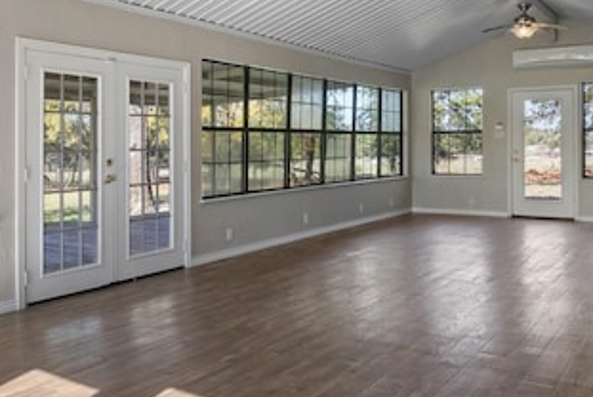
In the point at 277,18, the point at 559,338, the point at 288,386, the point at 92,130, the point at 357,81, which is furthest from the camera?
the point at 357,81

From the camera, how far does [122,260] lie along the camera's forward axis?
20.0 ft

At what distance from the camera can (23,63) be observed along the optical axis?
5020 millimetres

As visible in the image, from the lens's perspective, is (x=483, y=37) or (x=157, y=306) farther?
(x=483, y=37)

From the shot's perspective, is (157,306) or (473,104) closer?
(157,306)

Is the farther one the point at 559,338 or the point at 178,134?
the point at 178,134

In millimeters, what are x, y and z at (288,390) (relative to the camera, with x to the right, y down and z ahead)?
(-47, 997, 3614)

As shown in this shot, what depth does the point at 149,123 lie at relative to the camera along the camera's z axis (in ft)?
20.6

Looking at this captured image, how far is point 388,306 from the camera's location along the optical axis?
5.37m

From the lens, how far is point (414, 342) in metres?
4.44

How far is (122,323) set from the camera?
15.8ft

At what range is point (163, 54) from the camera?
637 centimetres

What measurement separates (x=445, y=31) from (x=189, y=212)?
17.2ft

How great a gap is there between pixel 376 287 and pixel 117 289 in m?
2.29

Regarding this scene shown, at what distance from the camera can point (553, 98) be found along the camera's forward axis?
35.7 feet

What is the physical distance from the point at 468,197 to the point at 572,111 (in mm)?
2173

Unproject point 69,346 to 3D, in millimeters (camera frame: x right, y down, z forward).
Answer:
(-1449, 931, 4273)

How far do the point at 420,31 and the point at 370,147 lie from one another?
211 centimetres

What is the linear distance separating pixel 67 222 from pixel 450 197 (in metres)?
7.74

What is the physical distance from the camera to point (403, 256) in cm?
755

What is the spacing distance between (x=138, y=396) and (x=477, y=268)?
4.34 m

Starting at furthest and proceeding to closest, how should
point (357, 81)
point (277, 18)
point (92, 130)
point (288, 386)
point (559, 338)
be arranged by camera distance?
point (357, 81)
point (277, 18)
point (92, 130)
point (559, 338)
point (288, 386)

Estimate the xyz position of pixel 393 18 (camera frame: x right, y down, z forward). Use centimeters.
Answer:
(126, -236, 858)
